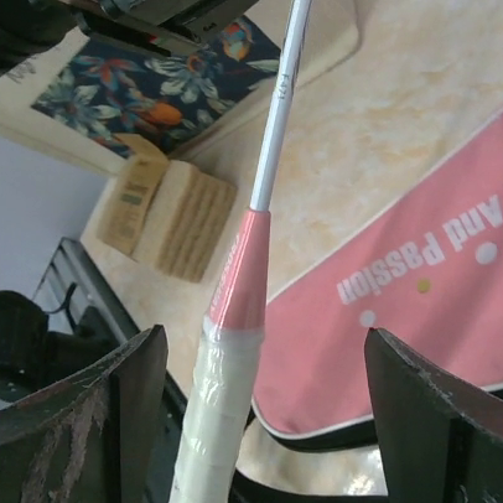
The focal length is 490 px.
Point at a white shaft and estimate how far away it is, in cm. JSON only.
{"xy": [227, 359], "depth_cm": 18.2}
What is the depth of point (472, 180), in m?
0.27
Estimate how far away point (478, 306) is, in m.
0.24
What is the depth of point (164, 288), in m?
0.49
